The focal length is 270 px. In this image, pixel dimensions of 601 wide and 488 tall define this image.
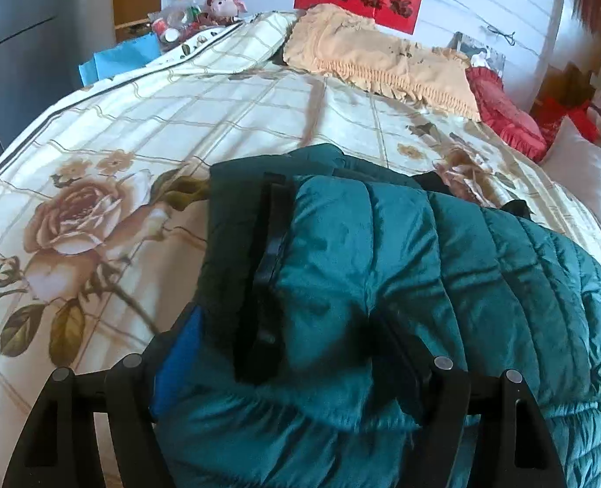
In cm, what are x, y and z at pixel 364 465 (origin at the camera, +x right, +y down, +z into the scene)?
(3.4, 11.0, 9.7)

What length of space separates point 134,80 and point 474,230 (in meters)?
0.609

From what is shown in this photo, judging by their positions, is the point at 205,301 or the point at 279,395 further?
the point at 205,301

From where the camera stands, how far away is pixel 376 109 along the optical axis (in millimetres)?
439

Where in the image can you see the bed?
[123, 141]

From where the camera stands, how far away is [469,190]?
0.318 m

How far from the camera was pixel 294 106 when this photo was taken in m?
0.397

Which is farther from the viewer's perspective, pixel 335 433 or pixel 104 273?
pixel 104 273

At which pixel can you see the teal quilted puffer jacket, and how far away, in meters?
(398, 289), 0.120 meters

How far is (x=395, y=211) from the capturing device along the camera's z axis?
0.134 meters

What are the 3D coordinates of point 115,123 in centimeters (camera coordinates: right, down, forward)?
(-29.3, -19.4, 32.6)

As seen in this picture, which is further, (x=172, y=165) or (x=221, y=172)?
(x=172, y=165)

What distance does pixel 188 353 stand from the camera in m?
0.088

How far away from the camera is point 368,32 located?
684 millimetres

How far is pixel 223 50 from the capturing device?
0.624 meters

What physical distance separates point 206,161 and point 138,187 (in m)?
0.081

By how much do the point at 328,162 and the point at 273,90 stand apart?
12.34 inches

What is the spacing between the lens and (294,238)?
112 millimetres

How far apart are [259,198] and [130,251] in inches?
4.90

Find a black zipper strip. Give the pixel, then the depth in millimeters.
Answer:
(267,272), 107 millimeters
